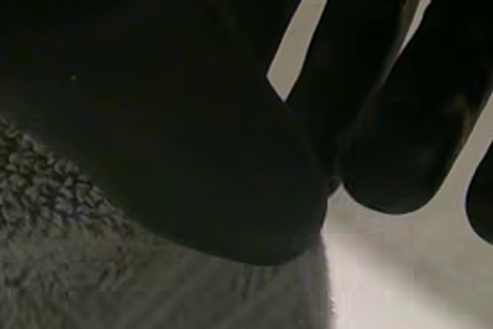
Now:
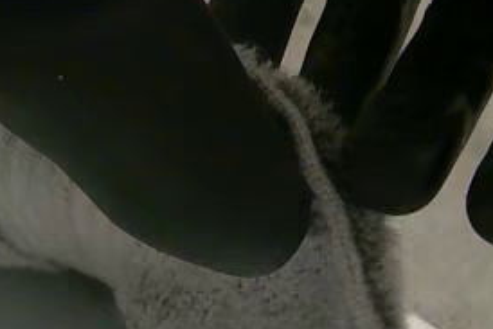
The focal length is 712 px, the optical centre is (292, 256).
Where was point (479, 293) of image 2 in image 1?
out of view
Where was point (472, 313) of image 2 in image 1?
out of view
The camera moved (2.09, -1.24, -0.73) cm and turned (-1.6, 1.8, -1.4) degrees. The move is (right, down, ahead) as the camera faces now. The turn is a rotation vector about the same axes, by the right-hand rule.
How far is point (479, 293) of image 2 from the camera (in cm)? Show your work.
Match in image 1: out of view, so can't triangulate
Estimated depth ≈ 63.9 cm
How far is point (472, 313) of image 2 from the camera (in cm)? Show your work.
Match in image 1: out of view, so can't triangulate
Estimated depth ≈ 64.5 cm
